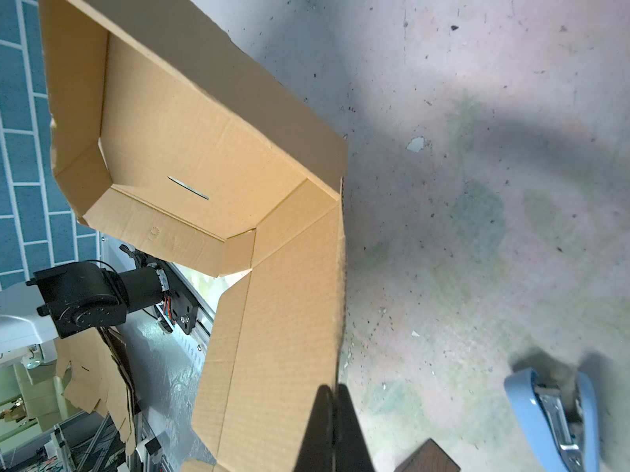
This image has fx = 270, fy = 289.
Question: Tell me the distance between the camera and pixel (629, 337).
Answer: 13.3 centimeters

Question: Tell me the distance between the camera and pixel (598, 161).
Answer: 13.4 centimeters

Question: Tell me the distance between the camera and pixel (165, 149).
Answer: 21.6 centimeters

Question: Tell me the distance between the camera and pixel (389, 207).
Answer: 20.8 centimeters

Question: Tell me the distance between the camera and pixel (222, 325).
Answer: 25.6 centimeters

Question: Tell me the distance between the camera and pixel (562, 325).
Answer: 15.1 centimeters

Question: What's the distance from my viewpoint to pixel (154, 416)?
Answer: 65.6 centimeters

Question: how far between pixel (154, 416) and pixel (598, 161)
Answer: 87.8 centimeters

